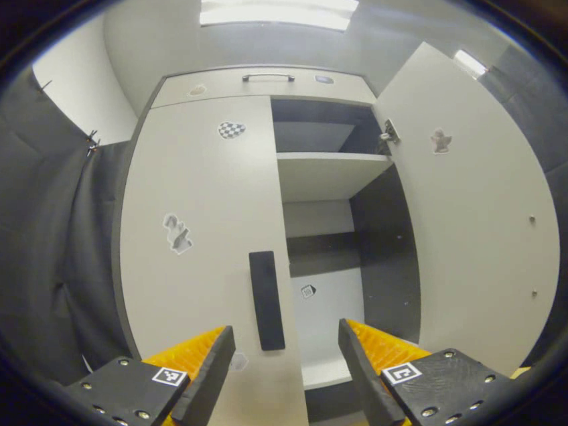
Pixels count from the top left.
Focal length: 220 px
* **distance from camera to the double-door shoe cabinet at (264, 85):** 41.1 centimetres
* **pixel of the pale shelf:** (328, 172)
* **closer: point (254, 156) or the tall dark bar handle:** The tall dark bar handle
* **camera range to point (243, 199):** 31.1 centimetres
